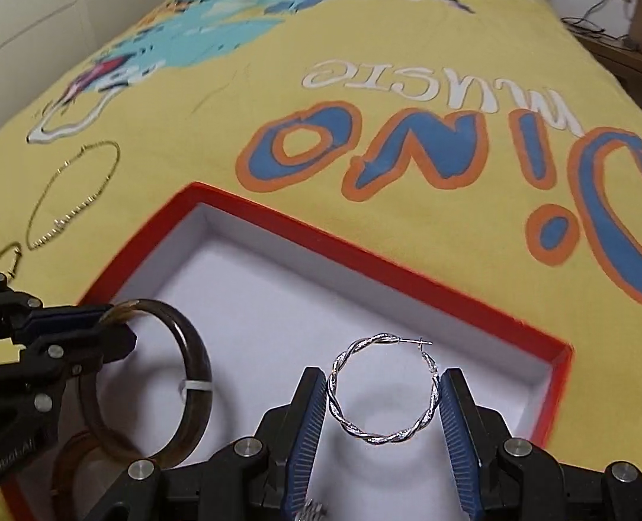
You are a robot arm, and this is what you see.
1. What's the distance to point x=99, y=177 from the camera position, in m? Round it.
Roughly 0.29 metres from the viewpoint.
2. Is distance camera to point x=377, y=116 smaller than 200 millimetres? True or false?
False
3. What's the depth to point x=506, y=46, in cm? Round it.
It's about 44 centimetres away.
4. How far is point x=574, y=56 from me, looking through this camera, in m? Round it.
It's 0.46 metres away.
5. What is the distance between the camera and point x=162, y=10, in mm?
I'd say 990 millimetres.
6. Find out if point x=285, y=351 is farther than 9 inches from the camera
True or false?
False
